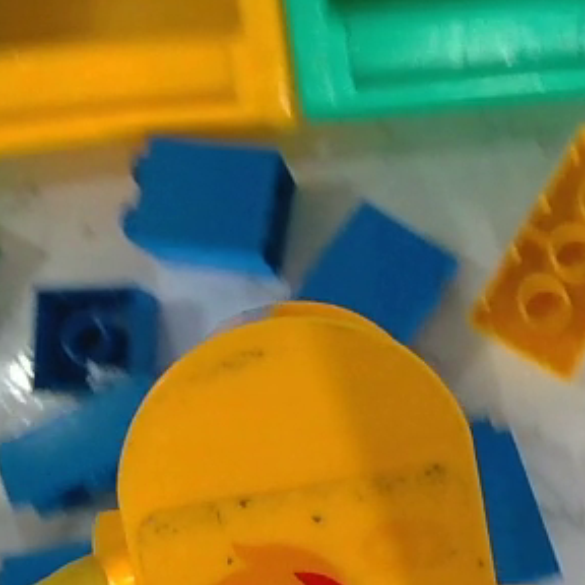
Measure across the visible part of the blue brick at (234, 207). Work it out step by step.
True size ≈ 4.3 cm
Opposite edges: (139, 192), (290, 216)
Size in pixels = sqrt((290 - 139)^2 + (216 - 192)^2) = 153 px
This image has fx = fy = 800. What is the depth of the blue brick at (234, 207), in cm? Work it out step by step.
Depth = focal length * true size / size in pixels = 800 * 4.3 / 153 = 22.5 cm
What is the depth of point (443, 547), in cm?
8.1
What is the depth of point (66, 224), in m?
0.260
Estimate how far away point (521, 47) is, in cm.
20.7
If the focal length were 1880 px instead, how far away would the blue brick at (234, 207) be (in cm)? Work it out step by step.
Depth = focal length * true size / size in pixels = 1880 * 4.3 / 153 = 52.8 cm
